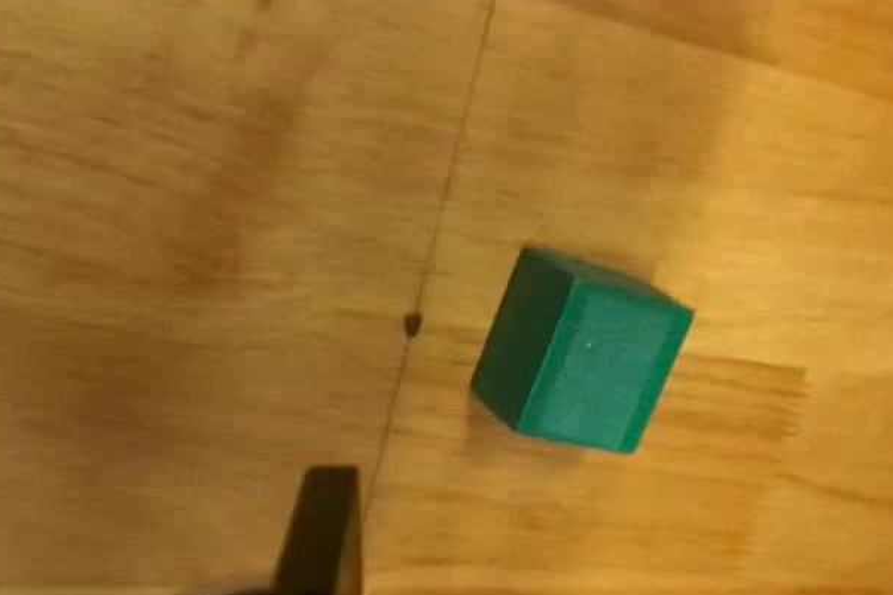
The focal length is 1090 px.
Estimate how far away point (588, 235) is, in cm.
32.1
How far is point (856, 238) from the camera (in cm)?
36.2
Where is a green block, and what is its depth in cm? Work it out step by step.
Location: (587, 348)
Opposite edges: (491, 323), (663, 388)
Span in pixels = sqrt((663 - 491)^2 + (388 - 323)^2) = 184 px
Actual span: about 5.3 cm
Depth = focal length * actual span / span in pixels = 1090 * 5.3 / 184 = 31.4 cm
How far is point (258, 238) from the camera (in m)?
0.28
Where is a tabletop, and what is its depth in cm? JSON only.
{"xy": [29, 214], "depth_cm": 25.6}
